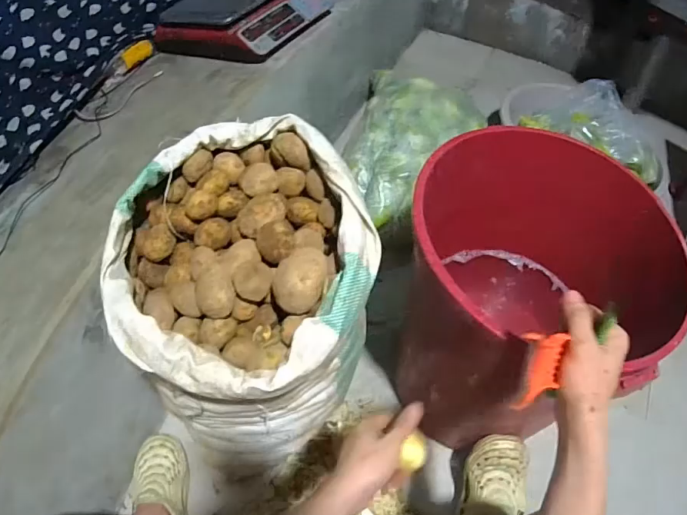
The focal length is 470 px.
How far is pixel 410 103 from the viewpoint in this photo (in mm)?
1231

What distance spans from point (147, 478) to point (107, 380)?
0.751 feet

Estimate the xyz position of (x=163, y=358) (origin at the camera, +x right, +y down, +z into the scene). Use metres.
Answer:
(-0.211, 0.113, 0.514)

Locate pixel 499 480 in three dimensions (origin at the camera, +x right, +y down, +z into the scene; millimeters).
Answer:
(282, 402, 754)

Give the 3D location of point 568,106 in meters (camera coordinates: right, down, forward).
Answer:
(0.699, -0.504, 1.329)

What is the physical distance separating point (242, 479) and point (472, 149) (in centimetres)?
75.9

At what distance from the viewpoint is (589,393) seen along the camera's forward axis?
1.098 ft

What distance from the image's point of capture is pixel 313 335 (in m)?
0.540

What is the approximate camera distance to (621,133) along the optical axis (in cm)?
114.6

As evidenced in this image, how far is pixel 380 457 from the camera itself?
0.442 m

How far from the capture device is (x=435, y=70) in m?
1.927

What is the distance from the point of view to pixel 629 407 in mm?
975

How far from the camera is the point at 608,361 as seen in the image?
339 millimetres

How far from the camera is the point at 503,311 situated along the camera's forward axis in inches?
34.54
